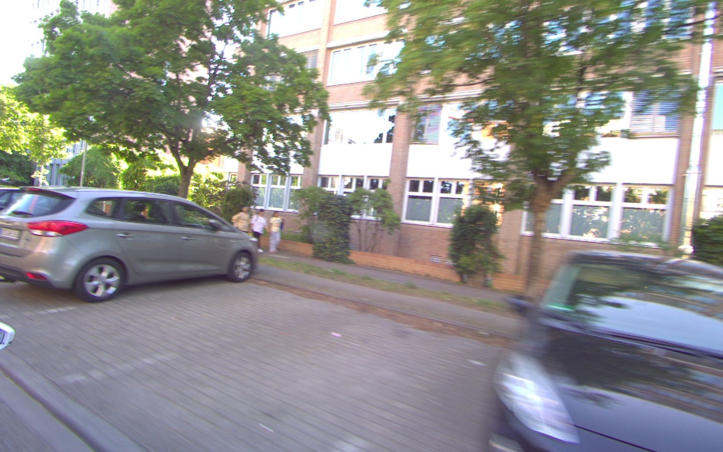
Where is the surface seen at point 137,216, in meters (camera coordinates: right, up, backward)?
(-4.14, 0.35, -6.81)

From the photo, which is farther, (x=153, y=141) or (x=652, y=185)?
(x=153, y=141)

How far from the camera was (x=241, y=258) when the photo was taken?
25.2 feet

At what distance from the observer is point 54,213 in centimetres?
488

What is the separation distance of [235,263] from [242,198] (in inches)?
391

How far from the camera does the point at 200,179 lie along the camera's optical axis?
2994 centimetres

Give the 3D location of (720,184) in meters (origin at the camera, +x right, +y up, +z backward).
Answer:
(11.88, 1.65, -12.34)

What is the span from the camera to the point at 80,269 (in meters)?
4.99

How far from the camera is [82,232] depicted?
16.5 feet

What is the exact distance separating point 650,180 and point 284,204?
17.5 meters

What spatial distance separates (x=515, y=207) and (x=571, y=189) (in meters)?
1.23

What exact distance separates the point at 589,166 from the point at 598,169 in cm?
23

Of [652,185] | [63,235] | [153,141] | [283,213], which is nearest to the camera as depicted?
[63,235]

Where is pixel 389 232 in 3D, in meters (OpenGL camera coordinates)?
(1.30, 0.17, -17.99)

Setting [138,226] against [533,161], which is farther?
[533,161]

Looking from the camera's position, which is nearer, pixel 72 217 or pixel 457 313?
pixel 72 217

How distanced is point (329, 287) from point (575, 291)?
5198 millimetres

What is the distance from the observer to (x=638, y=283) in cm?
277

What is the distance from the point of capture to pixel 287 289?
24.5 ft

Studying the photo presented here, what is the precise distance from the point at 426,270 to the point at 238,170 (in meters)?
16.1

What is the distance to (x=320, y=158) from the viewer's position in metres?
21.0

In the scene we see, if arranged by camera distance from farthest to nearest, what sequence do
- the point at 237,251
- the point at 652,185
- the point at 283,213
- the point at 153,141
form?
the point at 283,213, the point at 153,141, the point at 652,185, the point at 237,251

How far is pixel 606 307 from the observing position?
3.40 metres
